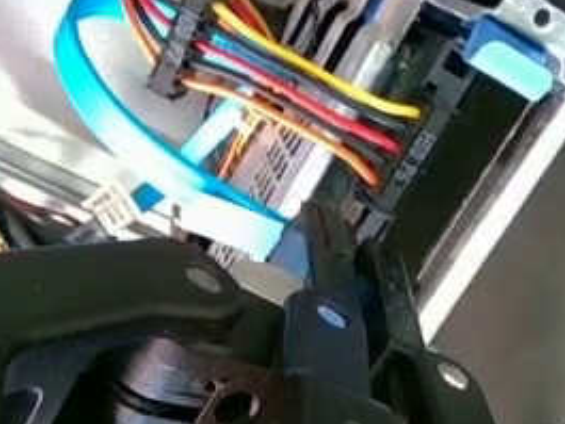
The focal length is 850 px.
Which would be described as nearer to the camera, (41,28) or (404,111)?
(404,111)

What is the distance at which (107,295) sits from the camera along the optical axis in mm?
99

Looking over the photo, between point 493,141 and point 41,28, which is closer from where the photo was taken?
point 493,141

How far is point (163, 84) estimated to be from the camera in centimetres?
16.6

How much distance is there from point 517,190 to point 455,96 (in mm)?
24

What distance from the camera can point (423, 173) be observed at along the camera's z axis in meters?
0.172

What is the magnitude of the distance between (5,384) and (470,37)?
116 millimetres

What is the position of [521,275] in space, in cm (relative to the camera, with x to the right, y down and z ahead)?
(7.7, 2.1, 27.1)

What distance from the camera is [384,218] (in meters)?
0.176

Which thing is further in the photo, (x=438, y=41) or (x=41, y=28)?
(x=41, y=28)

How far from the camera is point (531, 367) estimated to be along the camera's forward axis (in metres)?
0.243

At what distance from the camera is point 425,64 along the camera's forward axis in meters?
0.172

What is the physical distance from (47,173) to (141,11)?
0.163m

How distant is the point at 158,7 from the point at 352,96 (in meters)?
0.041

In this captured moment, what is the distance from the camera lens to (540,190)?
0.929 ft

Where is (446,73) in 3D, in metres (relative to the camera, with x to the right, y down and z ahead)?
(0.032, -0.026, 0.169)

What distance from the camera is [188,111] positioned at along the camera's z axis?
1.040 ft

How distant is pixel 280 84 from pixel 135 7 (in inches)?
1.29

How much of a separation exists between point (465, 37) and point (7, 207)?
15.0 cm

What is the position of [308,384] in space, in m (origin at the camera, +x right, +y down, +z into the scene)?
(0.003, 0.020, 0.097)

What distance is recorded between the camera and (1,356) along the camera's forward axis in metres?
0.081
